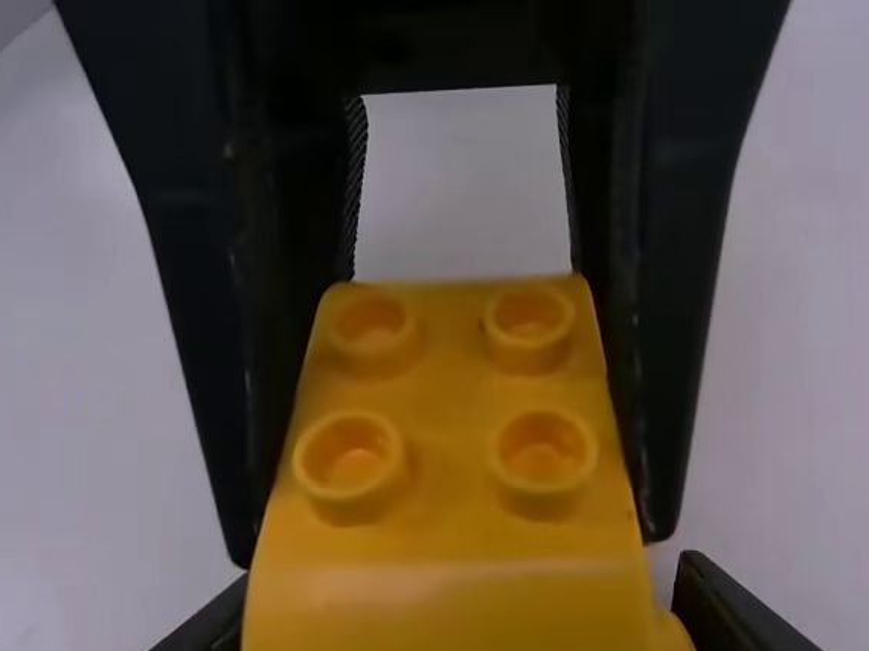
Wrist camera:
In a straight line, how far is the yellow block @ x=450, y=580 from the fingertips, in centimeters? Leave out the unit.
=> 4.8
